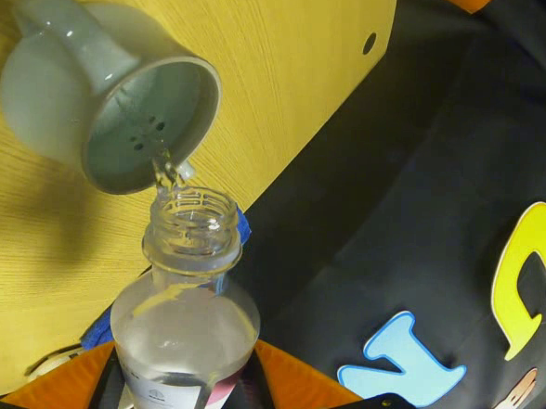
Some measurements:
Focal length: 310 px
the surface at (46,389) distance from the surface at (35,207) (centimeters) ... 15.3
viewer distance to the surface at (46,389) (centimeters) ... 6.1
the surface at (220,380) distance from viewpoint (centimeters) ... 9.6
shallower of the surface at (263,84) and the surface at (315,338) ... surface at (263,84)
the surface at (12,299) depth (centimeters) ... 18.8
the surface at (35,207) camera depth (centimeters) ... 15.8
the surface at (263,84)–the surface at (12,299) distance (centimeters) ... 35.7
